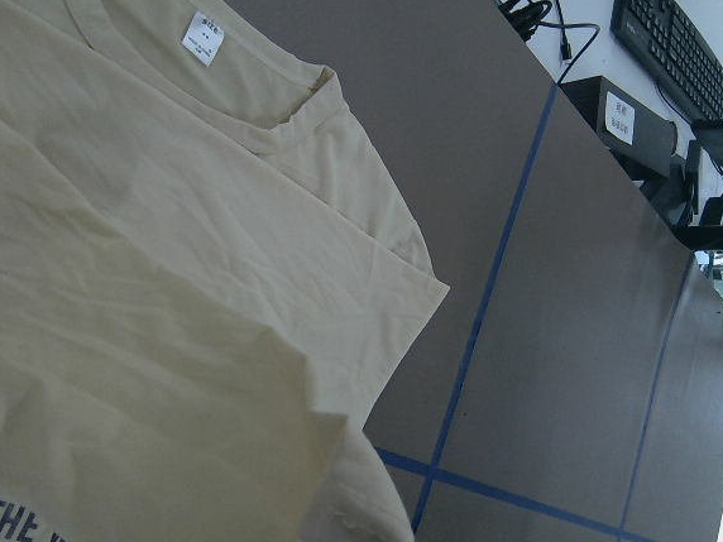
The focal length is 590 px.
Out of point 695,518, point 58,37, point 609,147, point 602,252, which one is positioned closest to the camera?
point 58,37

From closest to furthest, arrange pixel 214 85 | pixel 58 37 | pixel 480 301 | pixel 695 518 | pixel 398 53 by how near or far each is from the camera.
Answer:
pixel 58 37, pixel 214 85, pixel 398 53, pixel 480 301, pixel 695 518

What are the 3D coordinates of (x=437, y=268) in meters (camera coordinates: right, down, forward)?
(0.064, -0.002, 0.494)

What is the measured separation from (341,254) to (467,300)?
0.504ft

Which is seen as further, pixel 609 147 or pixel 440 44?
pixel 609 147

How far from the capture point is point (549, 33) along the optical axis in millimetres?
760

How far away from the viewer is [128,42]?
1.050ft

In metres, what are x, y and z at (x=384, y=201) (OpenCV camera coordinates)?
(0.018, -0.053, 0.447)

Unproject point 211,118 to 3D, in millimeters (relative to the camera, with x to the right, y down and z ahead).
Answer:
(-89, -91, 351)

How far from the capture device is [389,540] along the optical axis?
0.526 feet

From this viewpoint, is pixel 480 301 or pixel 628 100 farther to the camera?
pixel 628 100

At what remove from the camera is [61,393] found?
26.0 cm

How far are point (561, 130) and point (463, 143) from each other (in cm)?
16.3

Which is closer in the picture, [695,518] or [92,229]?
[92,229]

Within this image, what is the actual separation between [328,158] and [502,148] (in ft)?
0.686

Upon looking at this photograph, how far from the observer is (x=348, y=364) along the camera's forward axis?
0.422m

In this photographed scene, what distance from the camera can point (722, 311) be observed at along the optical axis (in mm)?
961

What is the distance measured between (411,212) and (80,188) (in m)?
0.249

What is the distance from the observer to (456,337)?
0.514 meters

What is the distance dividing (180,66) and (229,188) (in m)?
0.074

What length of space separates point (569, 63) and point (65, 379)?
750 millimetres

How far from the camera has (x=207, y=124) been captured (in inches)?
13.78

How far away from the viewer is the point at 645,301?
2.502ft
